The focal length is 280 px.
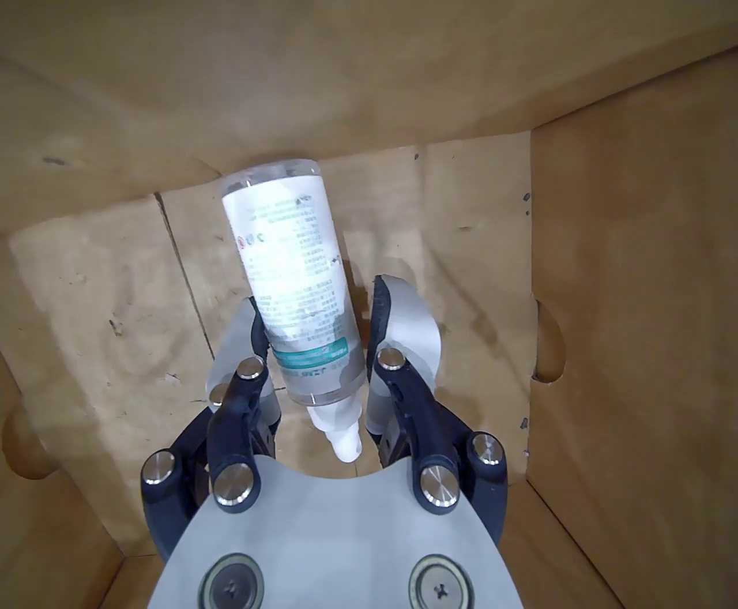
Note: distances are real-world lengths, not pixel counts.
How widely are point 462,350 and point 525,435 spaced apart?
0.085m

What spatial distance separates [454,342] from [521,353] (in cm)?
4.6

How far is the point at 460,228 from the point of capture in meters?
0.140

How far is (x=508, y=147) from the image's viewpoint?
13.3 cm

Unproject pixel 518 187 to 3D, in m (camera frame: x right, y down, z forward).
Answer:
(0.087, -0.056, 0.138)

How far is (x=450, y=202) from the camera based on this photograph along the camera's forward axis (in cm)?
13.6

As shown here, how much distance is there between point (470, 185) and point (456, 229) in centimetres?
2.3

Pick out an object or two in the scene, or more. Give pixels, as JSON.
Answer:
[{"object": "box", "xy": [623, 241]}, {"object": "white bottle", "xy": [287, 260]}]

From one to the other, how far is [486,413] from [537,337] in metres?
0.056

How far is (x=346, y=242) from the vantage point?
0.135 metres

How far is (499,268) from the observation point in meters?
0.147

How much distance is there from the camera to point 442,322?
0.150m

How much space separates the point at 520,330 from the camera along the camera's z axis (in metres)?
0.156

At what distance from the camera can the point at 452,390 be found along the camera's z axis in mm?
160

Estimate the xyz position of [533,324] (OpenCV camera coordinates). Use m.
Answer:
(0.107, 0.018, 0.156)
